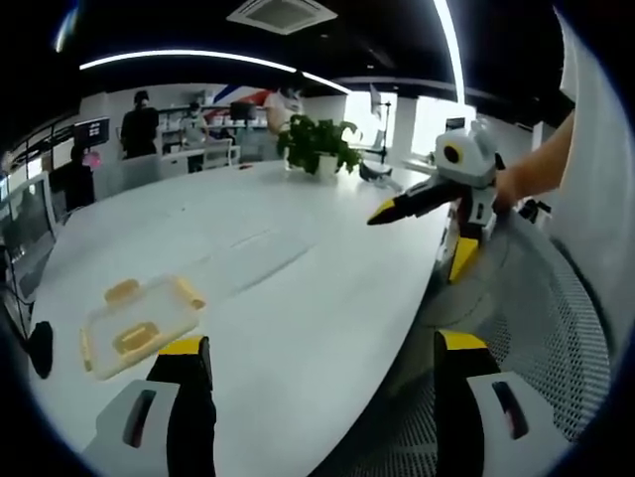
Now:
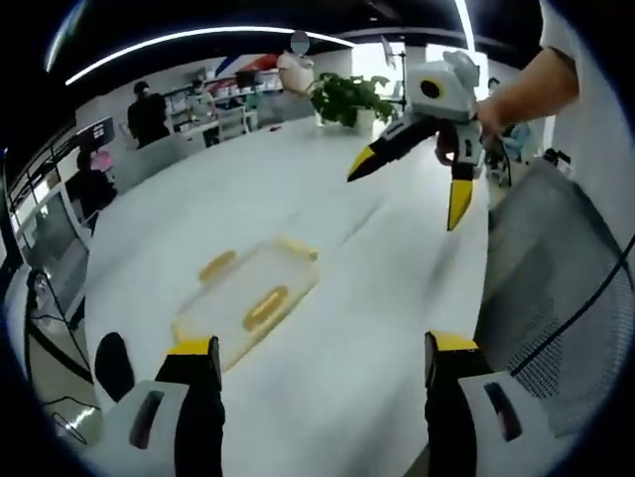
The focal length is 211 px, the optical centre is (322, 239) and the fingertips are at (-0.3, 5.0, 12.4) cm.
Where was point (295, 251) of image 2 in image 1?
[184, 295]
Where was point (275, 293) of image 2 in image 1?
[143, 328]
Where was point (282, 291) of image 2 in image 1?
[151, 328]
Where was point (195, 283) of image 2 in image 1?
[103, 301]
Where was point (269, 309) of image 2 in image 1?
[137, 339]
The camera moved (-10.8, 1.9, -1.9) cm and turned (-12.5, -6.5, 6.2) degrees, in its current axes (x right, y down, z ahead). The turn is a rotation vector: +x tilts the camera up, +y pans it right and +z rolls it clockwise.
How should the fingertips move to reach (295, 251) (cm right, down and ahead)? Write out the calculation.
Same point in image 1: (184, 295)
Lens distortion: too large to triangulate
Estimated depth ~ 27.6 cm
Right of the camera ~ -3.7 cm
Down from the camera ~ 1.6 cm
Offset = (right, down, depth) - fingertips = (-3.7, 1.6, 27.6) - (-0.3, 5.0, 12.4) = (-3.4, -3.4, 15.2) cm
Between the fingers? no
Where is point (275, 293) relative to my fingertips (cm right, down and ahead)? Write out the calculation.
Same point in image 1: (143, 328)
Lens distortion: too large to triangulate
Estimated depth ~ 19.4 cm
Right of the camera ~ -4.6 cm
Down from the camera ~ 5.1 cm
Offset = (right, down, depth) - fingertips = (-4.6, 5.1, 19.4) - (-0.3, 5.0, 12.4) = (-4.3, 0.1, 7.0) cm
Between the fingers? no
